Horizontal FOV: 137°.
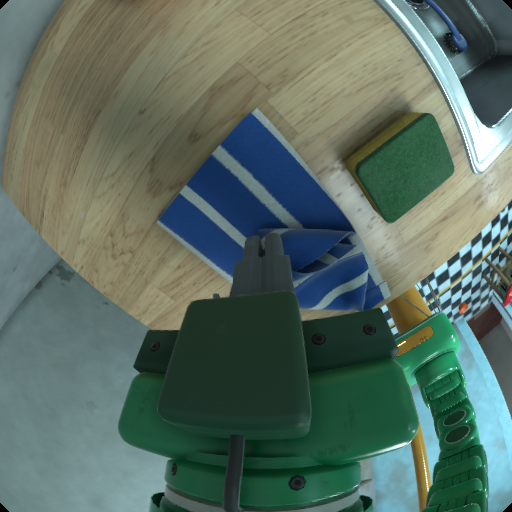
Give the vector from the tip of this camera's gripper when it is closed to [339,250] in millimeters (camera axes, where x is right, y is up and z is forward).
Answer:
(70, 1, 29)

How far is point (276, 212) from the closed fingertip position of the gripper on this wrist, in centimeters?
5.7

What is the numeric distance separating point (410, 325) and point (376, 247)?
2.265 feet

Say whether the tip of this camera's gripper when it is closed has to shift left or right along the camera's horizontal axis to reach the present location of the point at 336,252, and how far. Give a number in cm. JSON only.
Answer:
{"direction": "right", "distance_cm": 6.6}

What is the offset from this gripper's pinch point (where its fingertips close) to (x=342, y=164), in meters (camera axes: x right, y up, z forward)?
(0.071, 0.078, 0.012)

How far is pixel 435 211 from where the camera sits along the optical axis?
182 millimetres

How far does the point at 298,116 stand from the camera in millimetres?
150

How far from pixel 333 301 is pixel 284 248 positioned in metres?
0.114

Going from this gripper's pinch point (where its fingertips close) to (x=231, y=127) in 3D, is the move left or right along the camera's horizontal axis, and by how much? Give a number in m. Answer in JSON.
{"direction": "left", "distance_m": 0.028}

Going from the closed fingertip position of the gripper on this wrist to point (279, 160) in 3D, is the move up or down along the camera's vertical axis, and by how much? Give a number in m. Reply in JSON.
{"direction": "up", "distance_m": 0.078}

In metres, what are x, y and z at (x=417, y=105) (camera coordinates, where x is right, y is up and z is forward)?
(0.152, 0.141, 0.124)

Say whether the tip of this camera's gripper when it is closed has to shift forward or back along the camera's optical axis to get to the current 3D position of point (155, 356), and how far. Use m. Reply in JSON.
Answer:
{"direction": "back", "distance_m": 0.090}

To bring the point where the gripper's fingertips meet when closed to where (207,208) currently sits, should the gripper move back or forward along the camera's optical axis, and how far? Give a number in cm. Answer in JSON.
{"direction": "forward", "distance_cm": 4.2}

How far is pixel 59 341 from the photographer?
515 mm

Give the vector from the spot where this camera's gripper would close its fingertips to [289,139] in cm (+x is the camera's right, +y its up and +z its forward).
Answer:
(2.1, 9.5, 0.4)

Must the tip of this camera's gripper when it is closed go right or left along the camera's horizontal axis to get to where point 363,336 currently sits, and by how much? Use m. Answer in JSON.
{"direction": "right", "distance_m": 0.028}

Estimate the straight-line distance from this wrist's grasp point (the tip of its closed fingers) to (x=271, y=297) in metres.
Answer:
0.105

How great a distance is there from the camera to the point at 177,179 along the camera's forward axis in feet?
0.611

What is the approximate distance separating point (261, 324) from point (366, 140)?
187mm

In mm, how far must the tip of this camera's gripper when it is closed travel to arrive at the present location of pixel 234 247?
73
